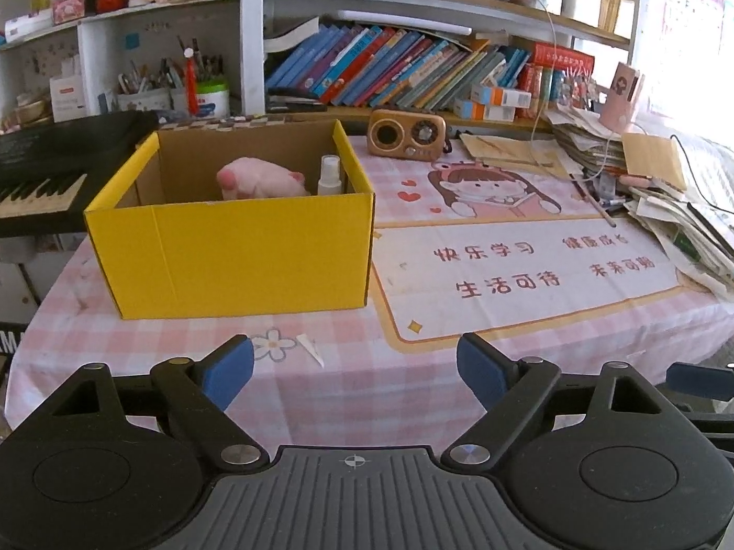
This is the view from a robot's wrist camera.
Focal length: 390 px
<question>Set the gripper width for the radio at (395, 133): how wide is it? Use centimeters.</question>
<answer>roughly 8.2 cm</answer>
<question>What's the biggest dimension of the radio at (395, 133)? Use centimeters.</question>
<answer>It's 13.7 cm long.</answer>
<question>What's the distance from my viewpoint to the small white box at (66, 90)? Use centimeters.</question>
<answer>That's 70.0 cm.</answer>
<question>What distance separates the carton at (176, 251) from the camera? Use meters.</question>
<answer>Estimated at 0.290 m.</answer>
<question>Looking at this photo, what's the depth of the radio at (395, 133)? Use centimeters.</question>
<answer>Depth: 66.1 cm.</answer>
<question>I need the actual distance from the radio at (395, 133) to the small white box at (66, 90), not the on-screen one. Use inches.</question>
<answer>Roughly 31.3 in in a straight line.</answer>
